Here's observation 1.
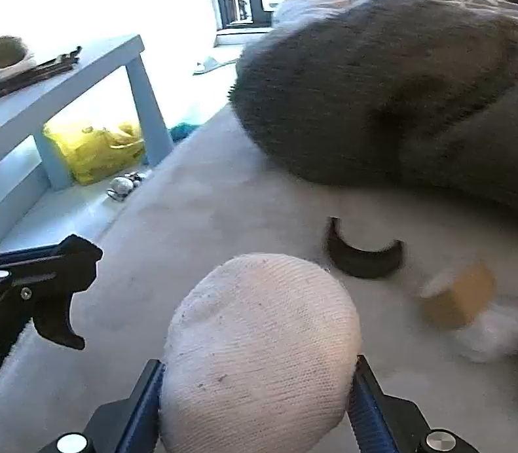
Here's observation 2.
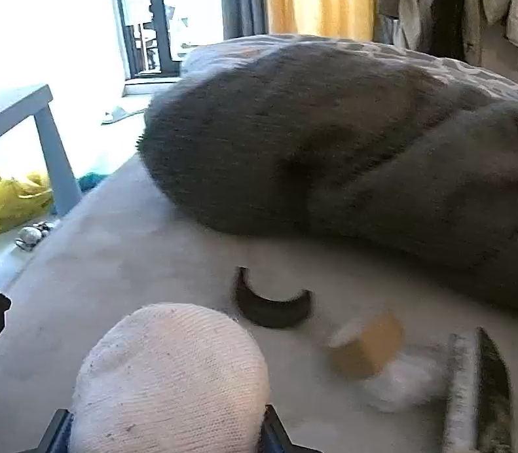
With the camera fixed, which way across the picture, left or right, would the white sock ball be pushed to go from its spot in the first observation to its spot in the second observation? left
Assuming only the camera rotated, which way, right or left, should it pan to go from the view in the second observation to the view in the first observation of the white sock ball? left
